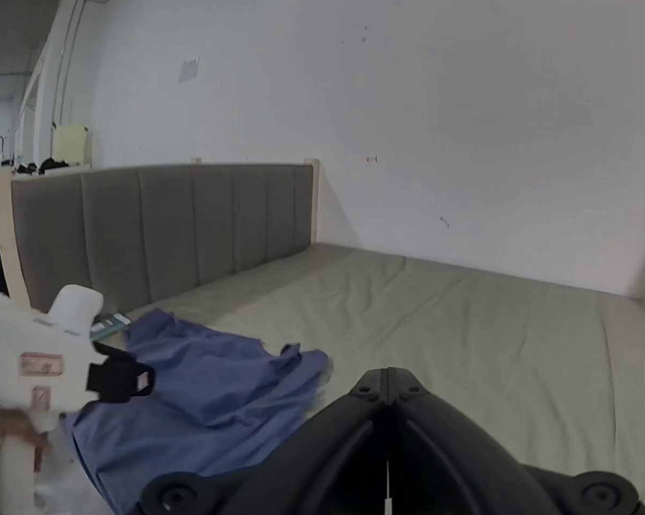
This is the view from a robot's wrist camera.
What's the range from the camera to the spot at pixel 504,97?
About 34.3 inches.
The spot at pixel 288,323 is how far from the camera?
About 27.3 inches.
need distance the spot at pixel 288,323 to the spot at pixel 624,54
About 57.3 inches.
